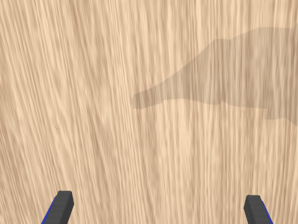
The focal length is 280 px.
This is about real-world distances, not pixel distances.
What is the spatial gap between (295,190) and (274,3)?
12.2cm

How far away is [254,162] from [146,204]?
0.271 ft

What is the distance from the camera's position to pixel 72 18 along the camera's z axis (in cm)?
17.2

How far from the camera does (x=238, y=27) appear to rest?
0.161 metres

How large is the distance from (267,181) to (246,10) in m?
0.112

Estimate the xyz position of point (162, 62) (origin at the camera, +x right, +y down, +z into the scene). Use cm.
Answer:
(0.9, -3.0, 17.3)

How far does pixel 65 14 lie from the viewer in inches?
6.77

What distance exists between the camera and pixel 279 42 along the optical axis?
0.160m

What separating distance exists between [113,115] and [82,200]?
0.074 metres

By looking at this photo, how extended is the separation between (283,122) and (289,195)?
0.054 metres

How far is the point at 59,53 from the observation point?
0.591 feet

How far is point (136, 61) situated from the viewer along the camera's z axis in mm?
175

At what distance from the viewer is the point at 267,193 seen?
192 millimetres

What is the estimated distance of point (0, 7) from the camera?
176 millimetres

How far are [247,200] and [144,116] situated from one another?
0.286 feet

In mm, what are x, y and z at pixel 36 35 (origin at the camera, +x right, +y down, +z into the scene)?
(-69, -47, 178)

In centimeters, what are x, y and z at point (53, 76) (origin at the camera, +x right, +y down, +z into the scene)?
(-6.1, -2.3, 18.6)

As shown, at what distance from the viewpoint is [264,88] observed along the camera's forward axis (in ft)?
0.556

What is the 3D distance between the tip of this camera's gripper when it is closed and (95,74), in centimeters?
9.2
